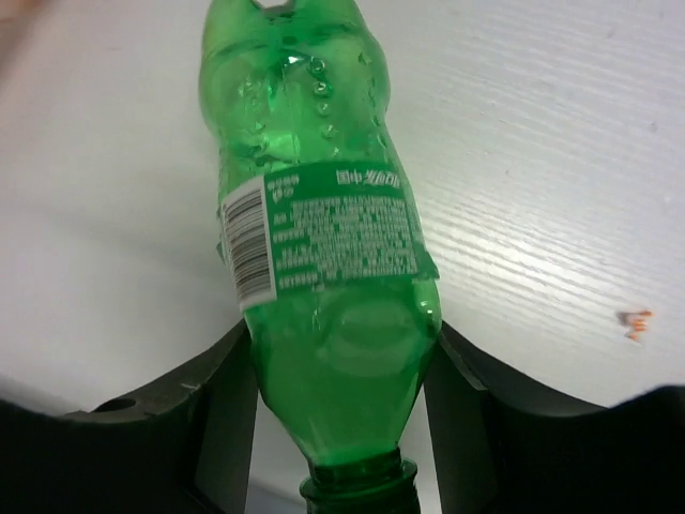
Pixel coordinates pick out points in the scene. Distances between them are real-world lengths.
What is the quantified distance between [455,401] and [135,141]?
180mm

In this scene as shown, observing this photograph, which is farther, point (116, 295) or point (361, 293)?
point (116, 295)

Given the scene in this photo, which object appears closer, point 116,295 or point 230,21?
point 230,21

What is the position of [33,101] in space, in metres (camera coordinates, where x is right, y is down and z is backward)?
(-0.151, -0.076, -0.200)

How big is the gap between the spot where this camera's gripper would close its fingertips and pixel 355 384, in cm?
5.1

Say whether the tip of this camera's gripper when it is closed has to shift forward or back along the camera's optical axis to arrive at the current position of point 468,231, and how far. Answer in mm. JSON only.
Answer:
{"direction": "forward", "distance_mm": 30}

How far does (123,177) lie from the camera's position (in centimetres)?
19.5

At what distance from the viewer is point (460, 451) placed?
0.093 m

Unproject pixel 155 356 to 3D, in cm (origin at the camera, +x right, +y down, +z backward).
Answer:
(-8.8, 4.4, -19.2)

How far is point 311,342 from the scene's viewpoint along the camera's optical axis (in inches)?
3.84

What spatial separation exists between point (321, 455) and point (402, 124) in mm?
137

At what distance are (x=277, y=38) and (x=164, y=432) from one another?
0.326ft

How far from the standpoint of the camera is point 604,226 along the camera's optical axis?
174mm

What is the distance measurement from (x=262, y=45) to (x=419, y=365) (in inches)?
3.70

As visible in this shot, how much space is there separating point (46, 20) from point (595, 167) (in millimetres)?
260

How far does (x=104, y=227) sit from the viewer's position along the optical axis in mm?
195

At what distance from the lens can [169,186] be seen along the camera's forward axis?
0.192 meters

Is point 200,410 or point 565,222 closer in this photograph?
point 200,410

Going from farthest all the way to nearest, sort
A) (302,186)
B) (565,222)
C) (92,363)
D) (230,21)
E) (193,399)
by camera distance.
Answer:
1. (92,363)
2. (565,222)
3. (230,21)
4. (302,186)
5. (193,399)

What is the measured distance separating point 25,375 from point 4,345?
0.018m

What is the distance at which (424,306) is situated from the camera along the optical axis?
10.4 cm

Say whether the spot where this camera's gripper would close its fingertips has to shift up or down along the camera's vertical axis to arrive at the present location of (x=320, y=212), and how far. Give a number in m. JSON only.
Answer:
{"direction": "up", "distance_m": 0.034}

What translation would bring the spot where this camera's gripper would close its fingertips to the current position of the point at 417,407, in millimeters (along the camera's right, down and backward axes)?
(32, 40, -32)

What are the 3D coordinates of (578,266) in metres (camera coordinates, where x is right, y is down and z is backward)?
(0.096, 0.003, -0.174)

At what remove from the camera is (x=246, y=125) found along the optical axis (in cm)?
11.0

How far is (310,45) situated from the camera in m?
0.111

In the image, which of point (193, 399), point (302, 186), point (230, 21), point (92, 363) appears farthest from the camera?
point (92, 363)
